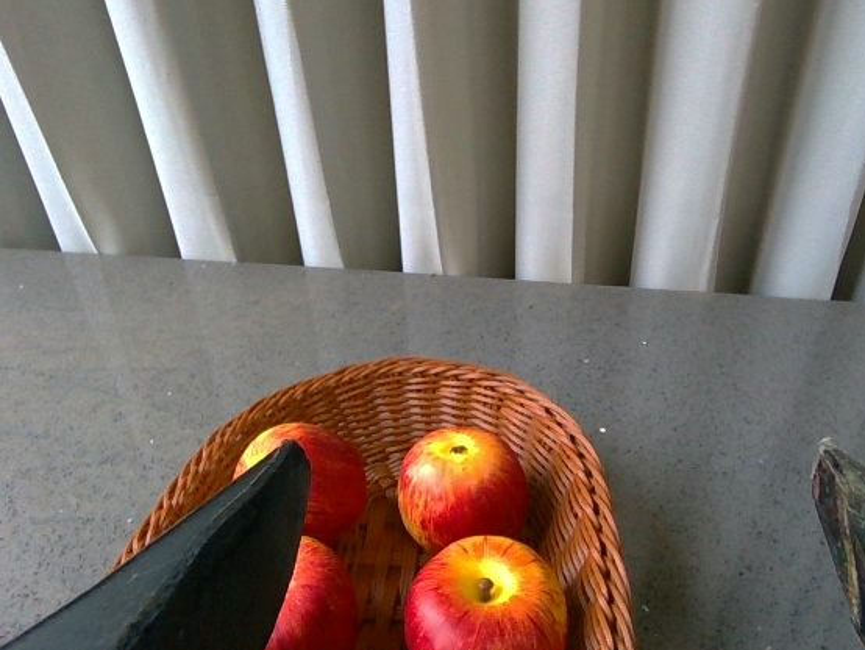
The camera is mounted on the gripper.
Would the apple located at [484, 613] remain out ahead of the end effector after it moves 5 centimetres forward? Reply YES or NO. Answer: YES.
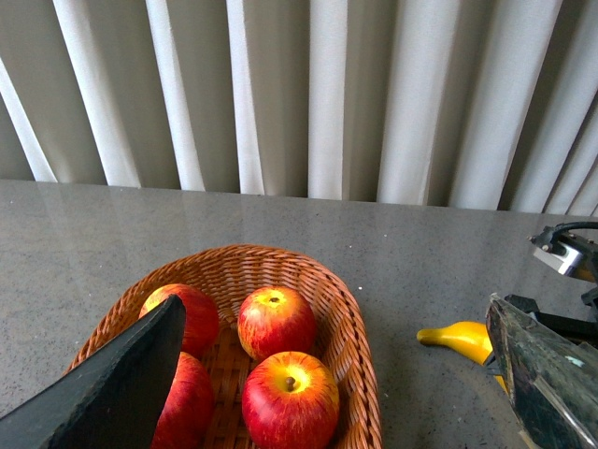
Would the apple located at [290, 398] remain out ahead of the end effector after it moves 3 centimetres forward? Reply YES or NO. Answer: YES.
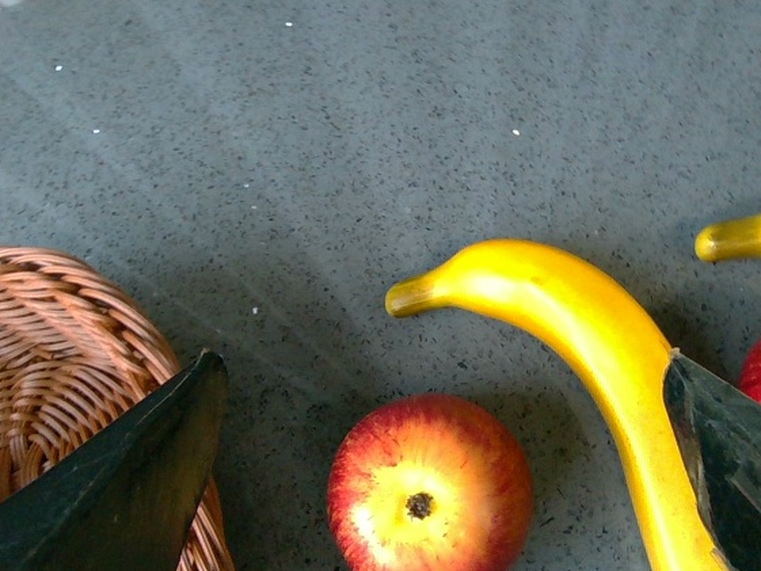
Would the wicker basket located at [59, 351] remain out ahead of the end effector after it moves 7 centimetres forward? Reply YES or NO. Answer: YES.
